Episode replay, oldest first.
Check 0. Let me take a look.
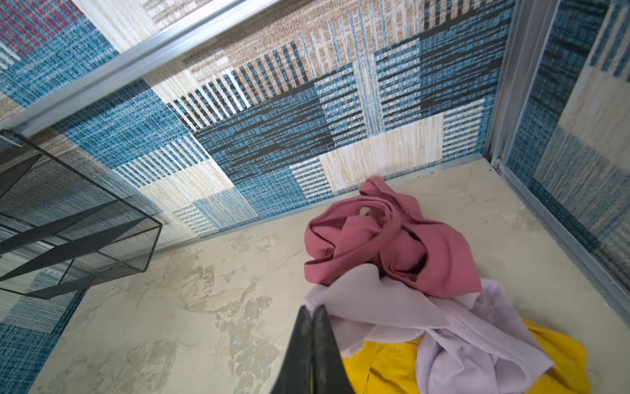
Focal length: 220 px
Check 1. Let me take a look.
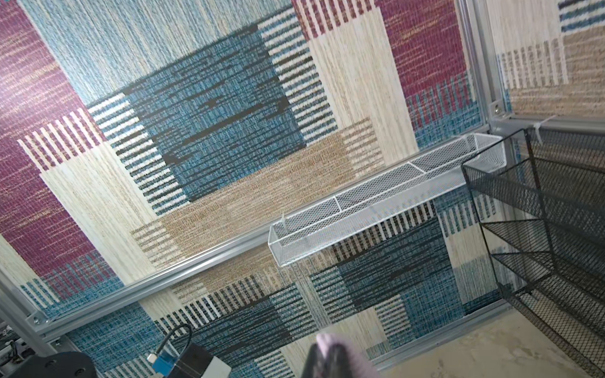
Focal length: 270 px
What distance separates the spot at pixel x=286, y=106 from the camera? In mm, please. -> Close to 521 millimeters.
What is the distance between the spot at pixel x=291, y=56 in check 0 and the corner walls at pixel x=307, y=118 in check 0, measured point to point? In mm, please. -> About 106 millimeters apart.
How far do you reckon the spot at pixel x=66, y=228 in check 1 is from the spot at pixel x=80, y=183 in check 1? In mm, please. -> Roughly 94 millimeters.
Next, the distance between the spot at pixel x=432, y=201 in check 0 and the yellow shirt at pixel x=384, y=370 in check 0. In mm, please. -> ~289 millimeters
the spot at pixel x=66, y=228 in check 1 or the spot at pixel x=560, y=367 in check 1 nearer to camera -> The spot at pixel x=560, y=367 in check 1 sits closer.
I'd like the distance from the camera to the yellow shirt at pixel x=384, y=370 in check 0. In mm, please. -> The yellow shirt at pixel x=384, y=370 in check 0 sits about 287 millimeters away.
